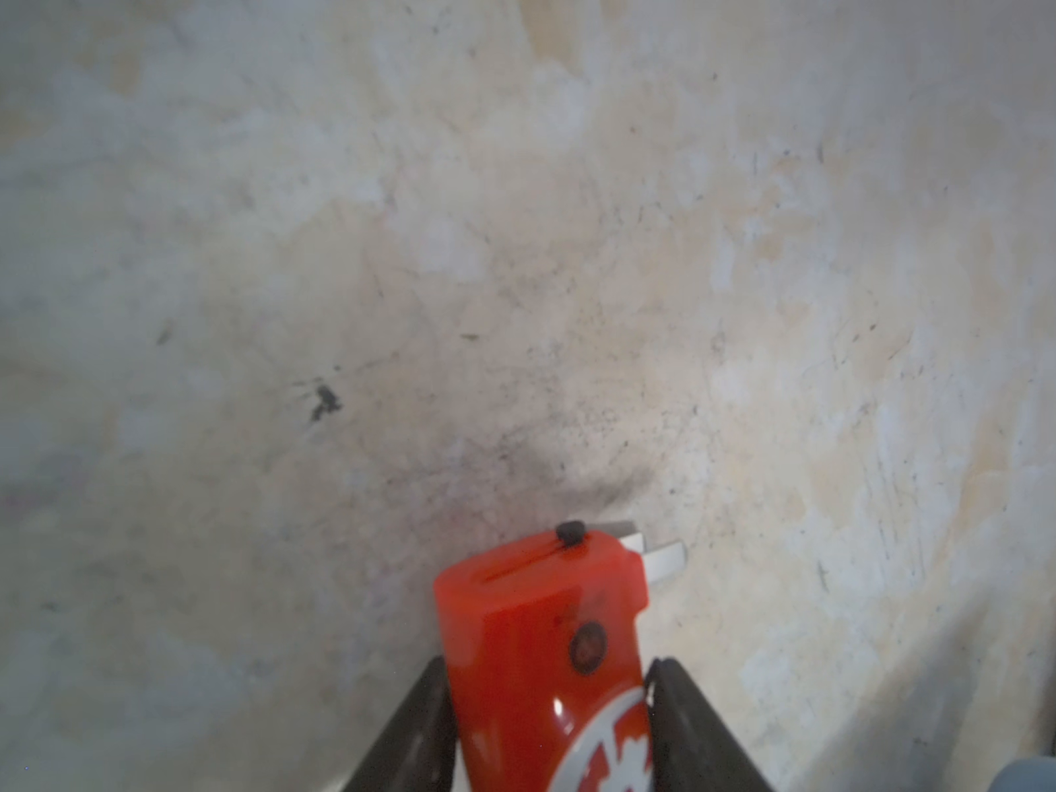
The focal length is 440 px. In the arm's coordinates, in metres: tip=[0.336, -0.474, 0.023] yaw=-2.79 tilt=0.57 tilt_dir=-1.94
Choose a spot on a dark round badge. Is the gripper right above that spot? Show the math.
Dark round badge: at (589, 636)
Going straight down, the gripper lands at: (542, 670)
Offset right in the image ≈ -0.001 m
Offset up in the image ≈ 0.020 m
Image right, in the arm's axes = (cos(yaw), sin(yaw)) = (cos(-2.79), sin(-2.79)) = (-0.939, -0.344)
Image up, in the arm's axes = (-sin(yaw), cos(yaw)) = (0.344, -0.939)
Move = offset right × image right + offset up × image up = -0.001 × (-0.939, -0.344) + 0.020 × (0.344, -0.939) = (0.008, -0.018) m
New position = tip + move = (0.336, -0.474) + (0.008, -0.018) = (0.344, -0.492) m
Length of the move = √(0.008² + (-0.018)²) = 0.01970 m
Lined up (within 0.02 m)? 0.01970 < 0.02, so yes
